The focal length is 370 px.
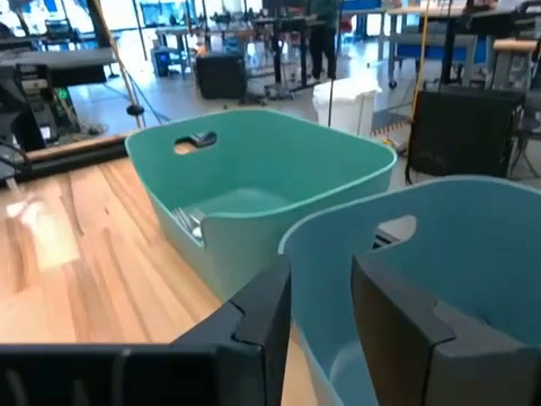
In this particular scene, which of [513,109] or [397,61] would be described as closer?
[513,109]

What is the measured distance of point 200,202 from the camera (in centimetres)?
50.2

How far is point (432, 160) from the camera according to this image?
230.7 centimetres

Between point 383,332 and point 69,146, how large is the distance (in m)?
0.837

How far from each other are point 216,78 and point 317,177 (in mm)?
4808

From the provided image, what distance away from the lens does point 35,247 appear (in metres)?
0.454

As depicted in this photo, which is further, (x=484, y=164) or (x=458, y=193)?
(x=484, y=164)

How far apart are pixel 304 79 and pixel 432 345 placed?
526.3cm

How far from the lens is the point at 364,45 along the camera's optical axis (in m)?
5.511

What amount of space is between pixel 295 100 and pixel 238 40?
4.400 feet

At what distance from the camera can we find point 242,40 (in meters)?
5.037

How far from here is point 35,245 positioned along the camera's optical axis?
18.10 inches

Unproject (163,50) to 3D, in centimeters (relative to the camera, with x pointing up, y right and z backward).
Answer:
(223.3, -155.1, -545.1)

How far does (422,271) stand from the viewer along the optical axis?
0.923ft

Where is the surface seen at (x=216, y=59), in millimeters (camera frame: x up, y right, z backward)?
(1853, -685, -4776)

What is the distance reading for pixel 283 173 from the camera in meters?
0.479

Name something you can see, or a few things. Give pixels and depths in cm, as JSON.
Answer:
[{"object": "blue-grey bin", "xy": [473, 226], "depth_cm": 26.7}]

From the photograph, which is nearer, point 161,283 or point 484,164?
point 161,283
